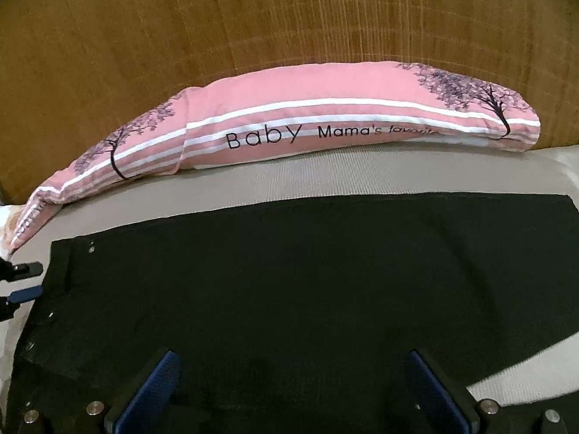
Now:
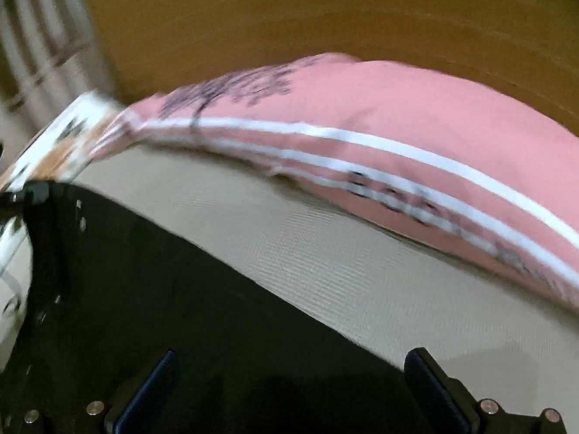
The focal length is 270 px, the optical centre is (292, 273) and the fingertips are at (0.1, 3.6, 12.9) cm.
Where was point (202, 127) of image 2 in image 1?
[118, 160]
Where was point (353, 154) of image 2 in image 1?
[224, 125]
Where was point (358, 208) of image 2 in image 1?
[239, 156]
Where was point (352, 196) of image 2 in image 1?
[231, 149]
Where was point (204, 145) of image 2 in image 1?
[123, 172]
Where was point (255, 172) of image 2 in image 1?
[161, 177]
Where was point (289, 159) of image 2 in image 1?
[187, 146]
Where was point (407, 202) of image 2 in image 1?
[260, 134]
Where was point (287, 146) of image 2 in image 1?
[185, 139]
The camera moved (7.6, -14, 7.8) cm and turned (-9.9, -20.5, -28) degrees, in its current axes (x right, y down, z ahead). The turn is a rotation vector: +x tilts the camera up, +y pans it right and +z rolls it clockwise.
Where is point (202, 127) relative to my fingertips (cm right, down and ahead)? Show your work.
Same point in image 1: (118, 160)
Lens distortion: too large to triangulate
Estimated depth ≈ 24.7 cm
Right of the camera ≈ -9.6 cm
Down from the camera ≈ -15.6 cm
From the fingertips = (right, down, depth) - fingertips = (-9.6, -15.6, 24.7) - (0.1, 3.6, 12.9) = (-9.7, -19.2, 11.8) cm
If I closed now, would that point be between the fingertips? no
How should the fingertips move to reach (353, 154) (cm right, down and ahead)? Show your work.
Same point in image 1: (224, 125)
Lens distortion: too large to triangulate
Estimated depth ≈ 16.8 cm
Right of the camera ≈ 4.2 cm
Down from the camera ≈ -8.2 cm
From the fingertips = (right, down, depth) - fingertips = (4.2, -8.2, 16.8) - (0.1, 3.6, 12.9) = (4.1, -11.8, 3.9) cm
If I closed now, would that point be between the fingertips? no
